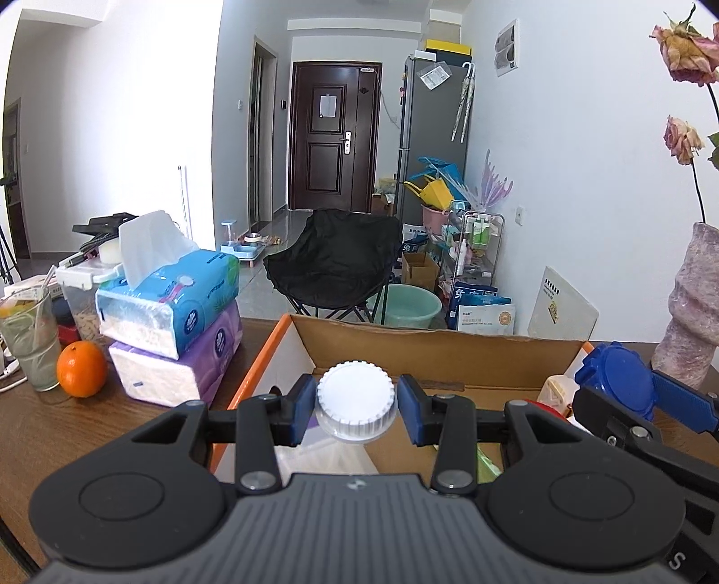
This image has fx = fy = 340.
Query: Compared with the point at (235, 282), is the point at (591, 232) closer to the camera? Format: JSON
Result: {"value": false}
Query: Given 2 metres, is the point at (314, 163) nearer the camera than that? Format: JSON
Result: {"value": false}
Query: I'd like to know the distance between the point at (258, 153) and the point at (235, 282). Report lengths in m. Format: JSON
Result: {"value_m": 3.52}
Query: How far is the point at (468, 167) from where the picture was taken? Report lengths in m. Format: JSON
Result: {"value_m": 2.43}
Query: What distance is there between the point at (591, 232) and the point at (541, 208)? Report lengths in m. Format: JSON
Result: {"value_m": 0.41}
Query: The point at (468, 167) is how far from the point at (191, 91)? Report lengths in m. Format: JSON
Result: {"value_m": 2.22}
